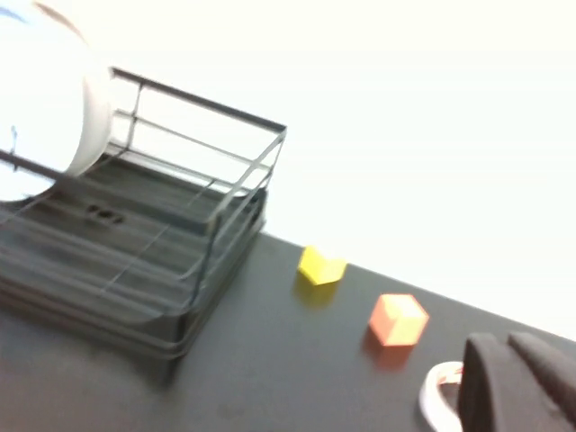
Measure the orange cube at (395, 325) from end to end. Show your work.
True span ~ 6.3 cm
Edge pixels: (386, 348), (409, 294)
Span in pixels = sqrt((409 - 386)**2 + (348 - 294)**2) = 59 px
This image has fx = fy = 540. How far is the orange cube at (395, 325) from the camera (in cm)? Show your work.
Depth = focal length * true span / span in pixels = 540 * 6.3 / 59 = 57.7 cm
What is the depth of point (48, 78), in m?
0.577
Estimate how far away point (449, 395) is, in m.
0.529
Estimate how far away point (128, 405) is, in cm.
41.1
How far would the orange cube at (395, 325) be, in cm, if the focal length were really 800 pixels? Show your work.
Depth = focal length * true span / span in pixels = 800 * 6.3 / 59 = 85.4 cm
